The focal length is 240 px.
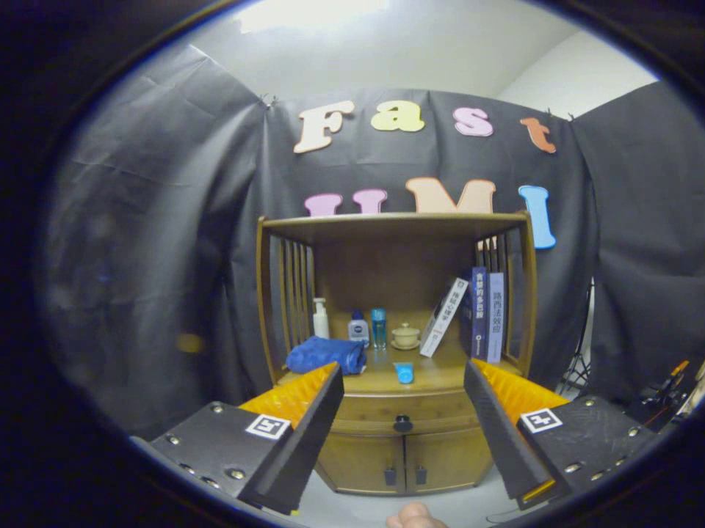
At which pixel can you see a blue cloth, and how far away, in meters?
[326,355], 0.488 meters

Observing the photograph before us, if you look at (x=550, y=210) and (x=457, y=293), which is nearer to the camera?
(x=457, y=293)

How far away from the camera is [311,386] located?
0.112m

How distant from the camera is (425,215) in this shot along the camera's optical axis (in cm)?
41.8

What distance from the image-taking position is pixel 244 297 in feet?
2.721

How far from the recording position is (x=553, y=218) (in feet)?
2.367

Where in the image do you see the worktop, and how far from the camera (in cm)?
(442, 374), 44.5 cm

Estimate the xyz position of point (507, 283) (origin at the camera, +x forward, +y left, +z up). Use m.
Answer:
(0.468, -0.351, -0.050)

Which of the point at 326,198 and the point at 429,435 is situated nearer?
the point at 429,435

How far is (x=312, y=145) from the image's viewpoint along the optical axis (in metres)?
0.908

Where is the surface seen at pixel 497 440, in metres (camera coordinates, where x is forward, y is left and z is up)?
(0.059, -0.054, -0.085)

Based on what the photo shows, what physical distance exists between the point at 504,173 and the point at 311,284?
2.885 ft

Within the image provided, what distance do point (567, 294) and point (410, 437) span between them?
34.73 inches

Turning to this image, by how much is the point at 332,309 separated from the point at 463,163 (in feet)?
2.571

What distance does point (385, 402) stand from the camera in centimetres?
38.4

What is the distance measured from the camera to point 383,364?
1.763 feet

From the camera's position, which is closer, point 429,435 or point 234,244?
point 429,435

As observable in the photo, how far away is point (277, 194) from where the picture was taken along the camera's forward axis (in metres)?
0.915

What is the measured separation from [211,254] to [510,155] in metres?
1.249
